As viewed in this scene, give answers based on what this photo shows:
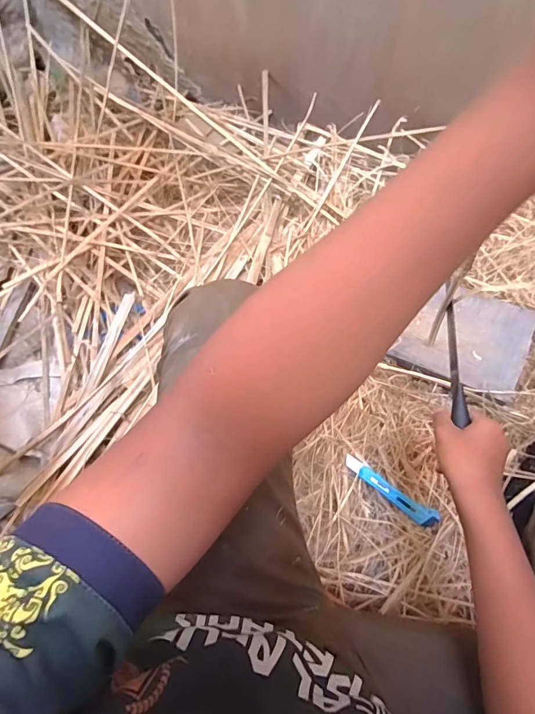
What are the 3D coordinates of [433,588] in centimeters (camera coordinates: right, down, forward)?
(26.5, 37.0, 64.6)

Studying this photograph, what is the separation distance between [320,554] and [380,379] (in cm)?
32.2

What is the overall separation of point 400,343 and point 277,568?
0.477 metres

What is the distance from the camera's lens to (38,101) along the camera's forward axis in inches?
39.94

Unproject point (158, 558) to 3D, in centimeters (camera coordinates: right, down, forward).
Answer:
(-5.3, 9.8, 19.6)

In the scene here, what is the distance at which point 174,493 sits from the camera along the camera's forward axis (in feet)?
0.657

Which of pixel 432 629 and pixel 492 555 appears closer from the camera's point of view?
pixel 492 555

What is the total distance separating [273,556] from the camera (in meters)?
0.399

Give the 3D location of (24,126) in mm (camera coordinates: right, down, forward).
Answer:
(-589, -558, 982)

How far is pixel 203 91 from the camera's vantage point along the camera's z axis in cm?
114.3

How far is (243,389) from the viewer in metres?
0.207

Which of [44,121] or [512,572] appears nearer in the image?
[512,572]

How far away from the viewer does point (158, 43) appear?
3.447 ft

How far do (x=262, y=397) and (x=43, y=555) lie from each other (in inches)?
4.82

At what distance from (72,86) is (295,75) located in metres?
0.590

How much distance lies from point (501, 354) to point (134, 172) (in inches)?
36.14

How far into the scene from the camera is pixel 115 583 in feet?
0.628

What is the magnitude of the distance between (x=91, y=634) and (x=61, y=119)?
1.235 m

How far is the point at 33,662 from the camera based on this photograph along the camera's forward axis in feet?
0.543

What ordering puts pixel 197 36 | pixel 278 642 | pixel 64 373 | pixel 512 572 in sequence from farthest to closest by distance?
pixel 197 36 → pixel 64 373 → pixel 512 572 → pixel 278 642

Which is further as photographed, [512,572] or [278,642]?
[512,572]

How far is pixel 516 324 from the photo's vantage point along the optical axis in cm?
71.0

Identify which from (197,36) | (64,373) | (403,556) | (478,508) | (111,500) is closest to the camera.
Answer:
(111,500)
